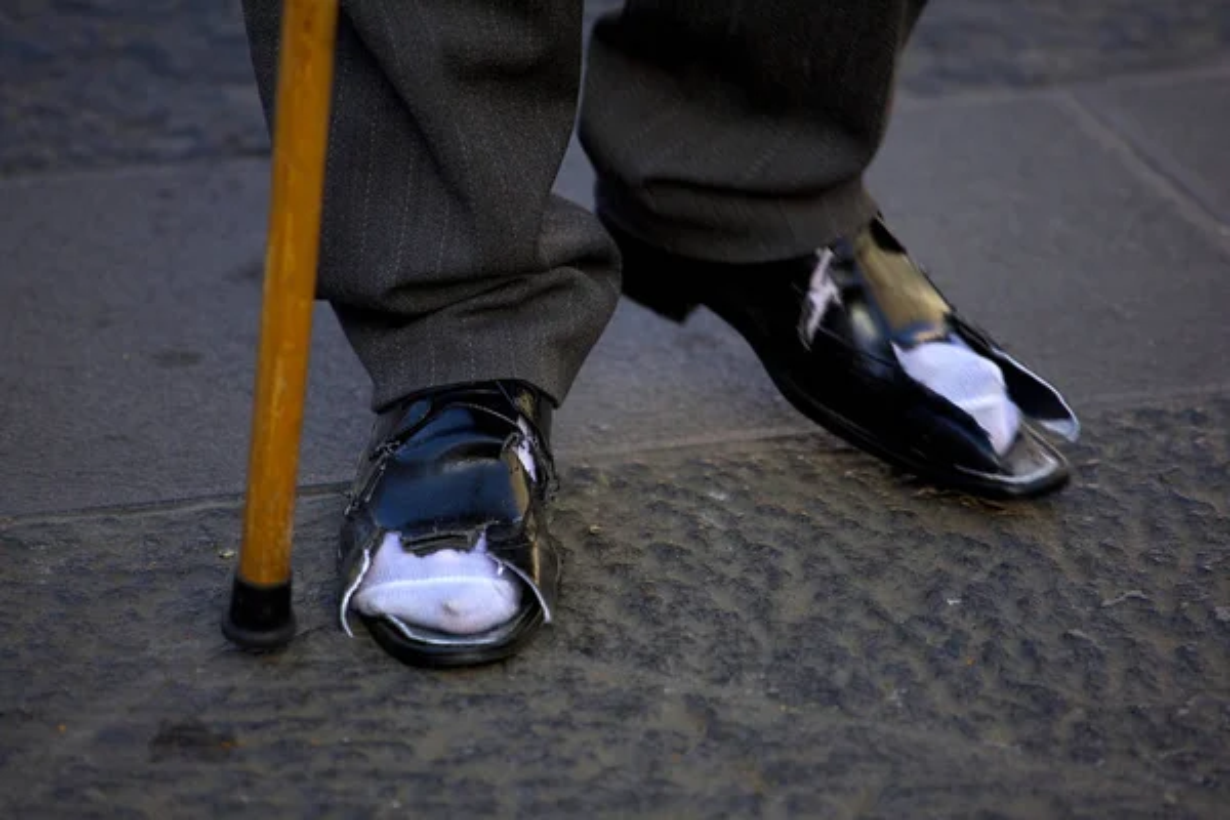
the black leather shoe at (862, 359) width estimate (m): 0.10
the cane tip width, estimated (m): 0.03
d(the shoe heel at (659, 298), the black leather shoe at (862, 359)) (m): 0.14
